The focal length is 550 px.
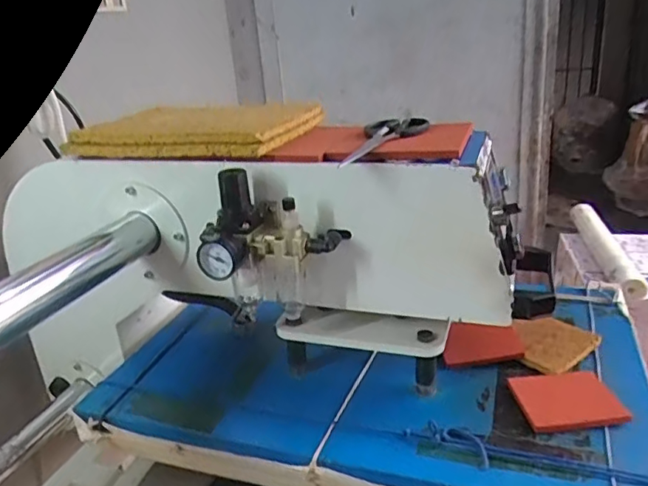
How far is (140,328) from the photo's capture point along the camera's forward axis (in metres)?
0.761

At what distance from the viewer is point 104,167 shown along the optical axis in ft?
2.030

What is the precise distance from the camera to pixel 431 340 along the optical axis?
0.571m

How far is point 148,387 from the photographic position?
643mm

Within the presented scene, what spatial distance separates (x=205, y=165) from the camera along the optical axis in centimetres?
57.4

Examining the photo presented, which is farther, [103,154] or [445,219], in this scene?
[103,154]

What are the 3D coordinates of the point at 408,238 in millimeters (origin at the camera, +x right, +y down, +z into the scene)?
(82, -4, 535)

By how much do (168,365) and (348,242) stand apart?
29.1cm

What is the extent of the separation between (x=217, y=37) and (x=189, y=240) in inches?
40.94

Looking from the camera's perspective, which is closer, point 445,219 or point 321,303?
point 445,219

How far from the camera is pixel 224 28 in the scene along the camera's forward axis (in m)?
1.501

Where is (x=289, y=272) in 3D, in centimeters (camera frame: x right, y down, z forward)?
(-3.4, 2.9, 54.0)

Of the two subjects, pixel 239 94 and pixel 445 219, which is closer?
pixel 445 219

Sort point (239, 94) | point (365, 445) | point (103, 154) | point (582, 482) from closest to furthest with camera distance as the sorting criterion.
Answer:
point (582, 482) → point (365, 445) → point (103, 154) → point (239, 94)

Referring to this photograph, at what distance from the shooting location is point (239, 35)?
154.2 centimetres

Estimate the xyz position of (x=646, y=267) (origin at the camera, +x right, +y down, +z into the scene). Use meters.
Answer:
(1.049, 0.080, 1.776)

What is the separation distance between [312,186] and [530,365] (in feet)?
1.063

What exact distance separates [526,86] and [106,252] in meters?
1.228

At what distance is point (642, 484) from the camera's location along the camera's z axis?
0.462m

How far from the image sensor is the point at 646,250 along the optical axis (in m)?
1.834

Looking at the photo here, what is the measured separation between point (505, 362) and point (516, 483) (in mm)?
175

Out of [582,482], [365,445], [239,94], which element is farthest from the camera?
[239,94]

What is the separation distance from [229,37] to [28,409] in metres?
1.067
